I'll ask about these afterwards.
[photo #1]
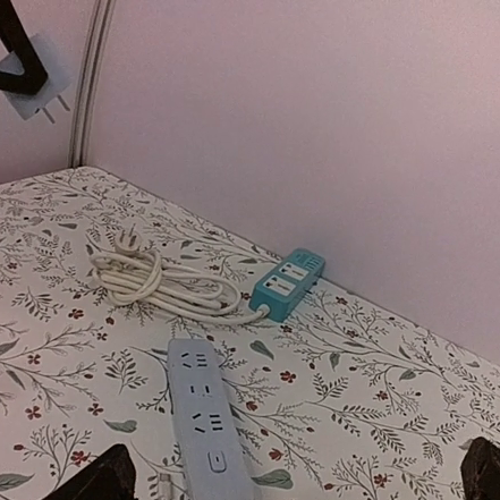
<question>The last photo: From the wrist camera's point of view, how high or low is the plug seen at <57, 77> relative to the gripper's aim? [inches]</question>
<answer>4.5 up</answer>
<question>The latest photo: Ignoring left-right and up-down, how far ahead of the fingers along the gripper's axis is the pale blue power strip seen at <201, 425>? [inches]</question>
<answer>5.4</answer>
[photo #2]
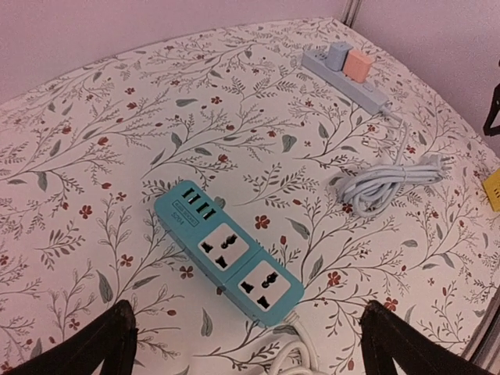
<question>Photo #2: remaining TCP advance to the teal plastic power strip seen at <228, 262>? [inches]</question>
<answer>4.3</answer>
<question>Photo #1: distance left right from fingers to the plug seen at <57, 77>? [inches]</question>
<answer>5.6 to the left</answer>
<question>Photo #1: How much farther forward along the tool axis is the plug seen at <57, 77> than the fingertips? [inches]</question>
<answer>6.0</answer>
